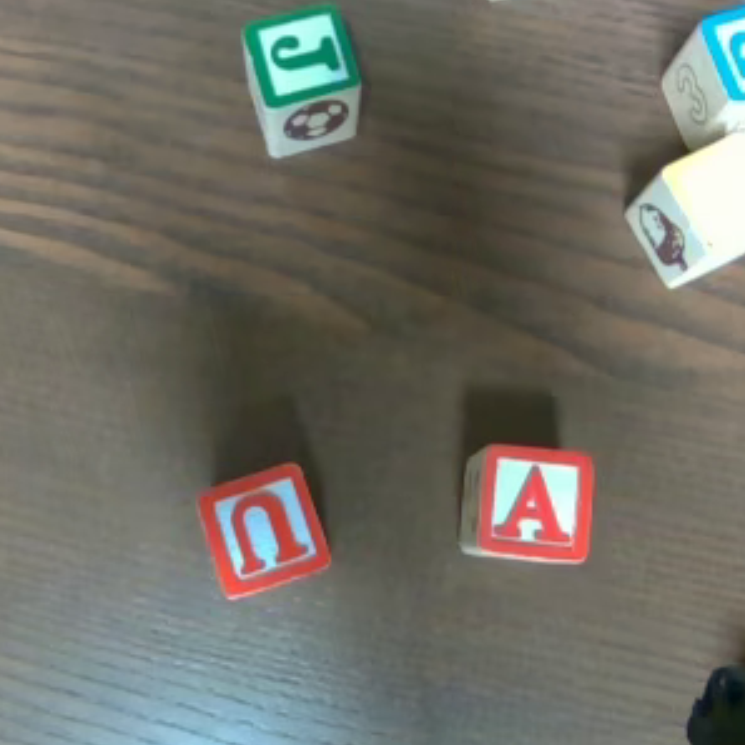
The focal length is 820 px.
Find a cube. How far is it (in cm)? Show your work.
Pixel: (304, 79)
Edges: (252, 93), (356, 67)
Span in pixels = sqrt((356 - 252)^2 + (93 - 67)^2) = 107 px
Actual span ≈ 3.2 cm
Depth = focal length * actual span / span in pixels = 820 * 3.2 / 107 = 24.5 cm
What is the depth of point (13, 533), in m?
0.254
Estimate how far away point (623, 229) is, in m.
0.266
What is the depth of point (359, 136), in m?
0.273
